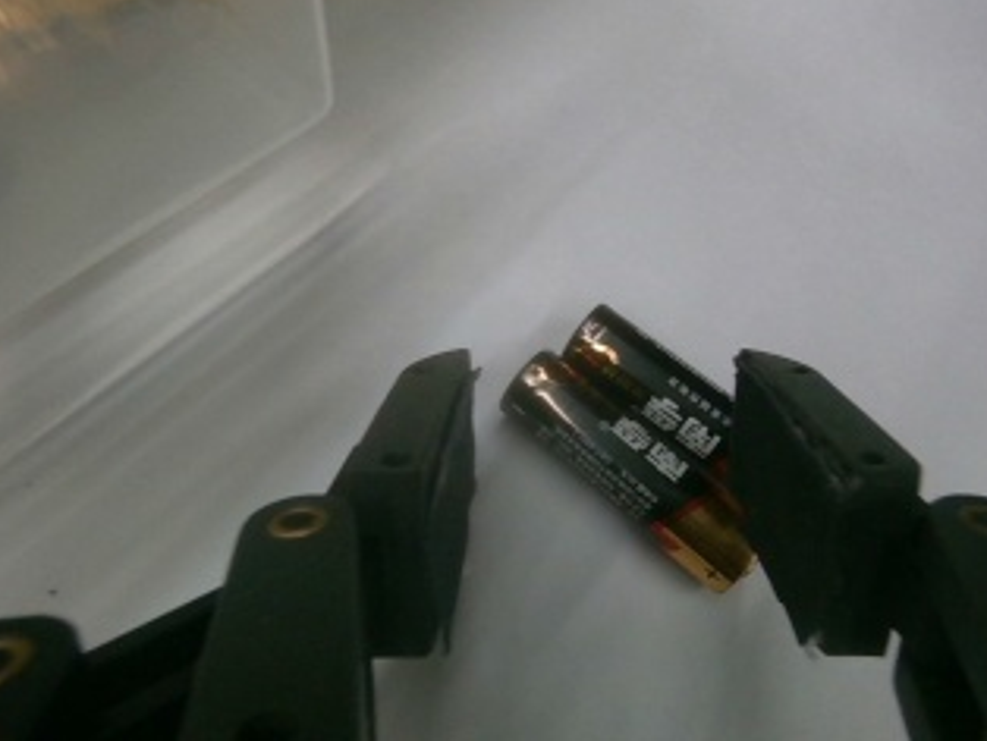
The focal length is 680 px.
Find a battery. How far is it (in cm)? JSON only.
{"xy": [627, 459], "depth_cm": 11.3}
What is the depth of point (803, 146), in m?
0.17
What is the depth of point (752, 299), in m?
0.15
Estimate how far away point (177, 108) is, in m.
0.15
